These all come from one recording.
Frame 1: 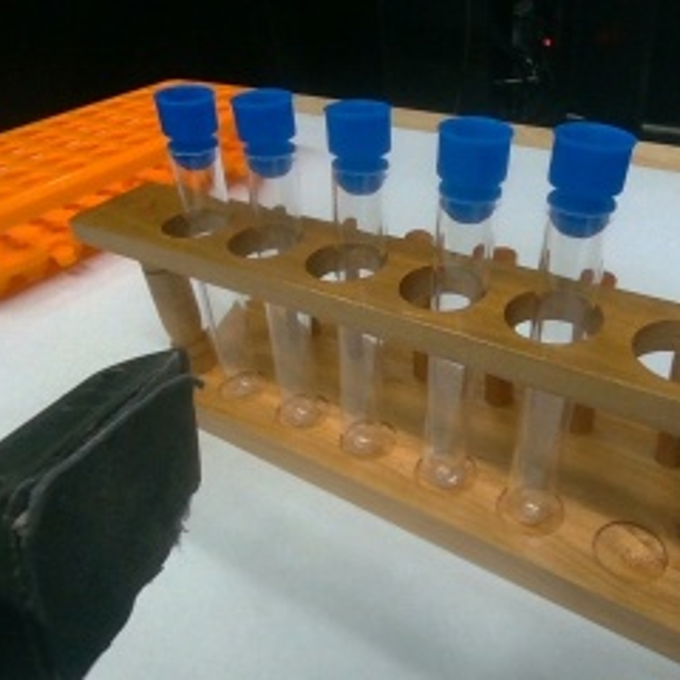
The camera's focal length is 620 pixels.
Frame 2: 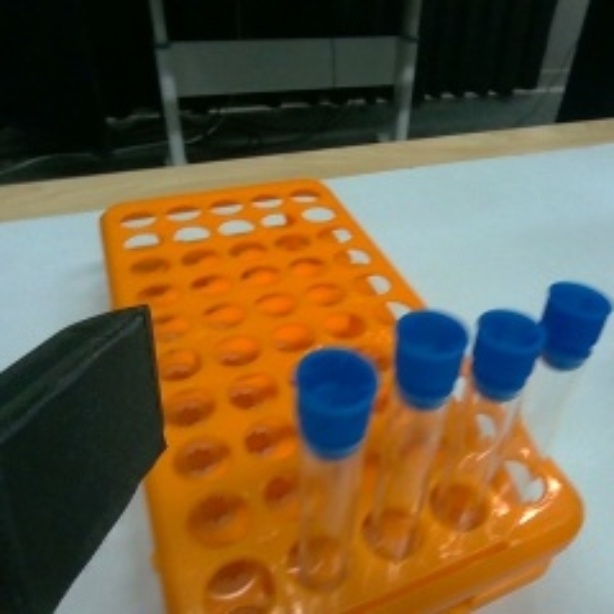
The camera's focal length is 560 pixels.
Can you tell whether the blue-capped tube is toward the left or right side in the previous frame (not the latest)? right
